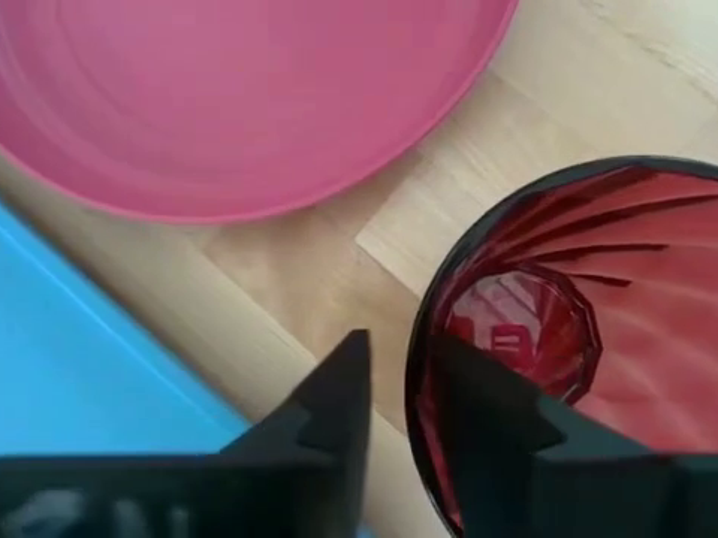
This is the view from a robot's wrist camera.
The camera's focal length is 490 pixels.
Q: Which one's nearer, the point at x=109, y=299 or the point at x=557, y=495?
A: the point at x=557, y=495
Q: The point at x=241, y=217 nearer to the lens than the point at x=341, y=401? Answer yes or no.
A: no
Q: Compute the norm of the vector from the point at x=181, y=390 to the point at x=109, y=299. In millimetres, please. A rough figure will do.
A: 51 mm
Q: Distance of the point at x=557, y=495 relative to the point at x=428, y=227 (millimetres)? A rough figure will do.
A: 154 mm
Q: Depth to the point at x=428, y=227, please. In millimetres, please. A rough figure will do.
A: 204 mm
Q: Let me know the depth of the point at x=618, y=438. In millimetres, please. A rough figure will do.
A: 60 mm
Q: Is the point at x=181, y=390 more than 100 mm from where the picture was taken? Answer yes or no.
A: yes
